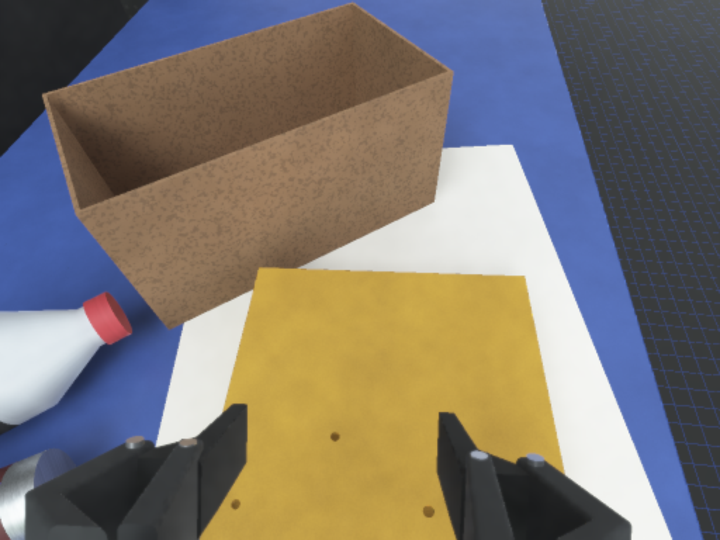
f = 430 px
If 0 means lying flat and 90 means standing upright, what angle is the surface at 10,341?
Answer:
32°
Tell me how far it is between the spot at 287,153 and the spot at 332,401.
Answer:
13.9 cm
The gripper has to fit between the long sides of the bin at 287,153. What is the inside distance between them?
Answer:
11.9 cm
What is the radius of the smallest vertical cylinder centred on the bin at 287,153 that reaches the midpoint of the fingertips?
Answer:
21.9 cm
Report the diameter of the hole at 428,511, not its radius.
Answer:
0.5 cm
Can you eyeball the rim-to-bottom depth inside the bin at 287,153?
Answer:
11.1 cm
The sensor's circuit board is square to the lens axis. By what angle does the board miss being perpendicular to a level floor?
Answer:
53°
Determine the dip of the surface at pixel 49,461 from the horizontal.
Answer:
90°
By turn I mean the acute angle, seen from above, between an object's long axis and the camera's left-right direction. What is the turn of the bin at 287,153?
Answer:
31°
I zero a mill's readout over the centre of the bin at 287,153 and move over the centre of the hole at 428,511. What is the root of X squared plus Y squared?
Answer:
24.6 cm
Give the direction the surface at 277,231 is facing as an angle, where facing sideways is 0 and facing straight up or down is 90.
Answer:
0°
